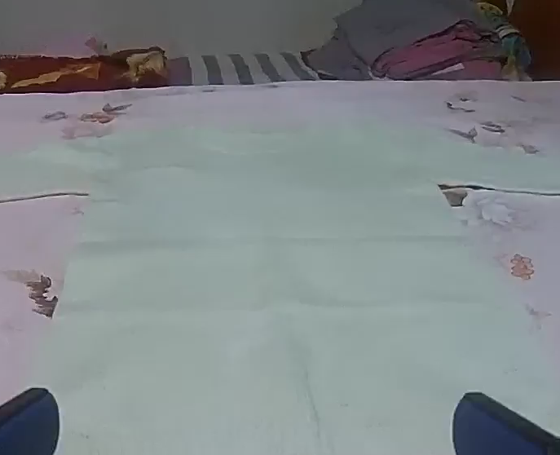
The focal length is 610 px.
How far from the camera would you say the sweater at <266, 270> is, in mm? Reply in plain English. From where the picture was taken, the sweater at <266, 270> is about 497 millimeters away.
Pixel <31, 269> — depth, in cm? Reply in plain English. The distance from the camera to pixel <31, 269> is 48.6 centimeters.
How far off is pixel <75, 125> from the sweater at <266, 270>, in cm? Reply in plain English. Measured point to point, the sweater at <266, 270> and pixel <75, 125> are 42.4 centimeters apart.
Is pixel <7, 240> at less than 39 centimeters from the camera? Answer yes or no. no
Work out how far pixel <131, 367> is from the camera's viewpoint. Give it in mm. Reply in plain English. Pixel <131, 367> lies at roughly 389 millimeters from the camera.
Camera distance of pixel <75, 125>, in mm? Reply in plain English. From the viewpoint of this photo, pixel <75, 125> is 782 millimeters away.
